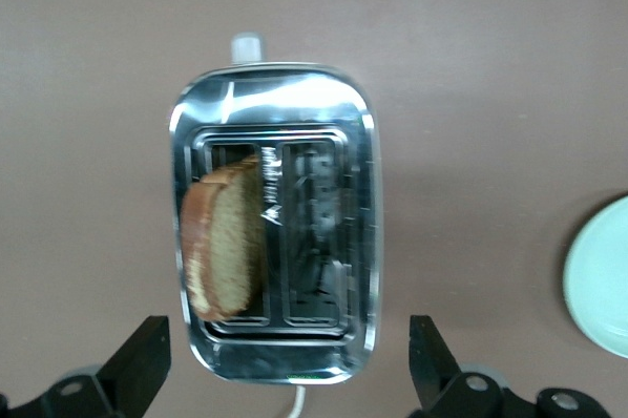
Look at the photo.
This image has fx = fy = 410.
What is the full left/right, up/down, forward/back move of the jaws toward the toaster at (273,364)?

Left: 23 mm / down: 103 mm / forward: 143 mm

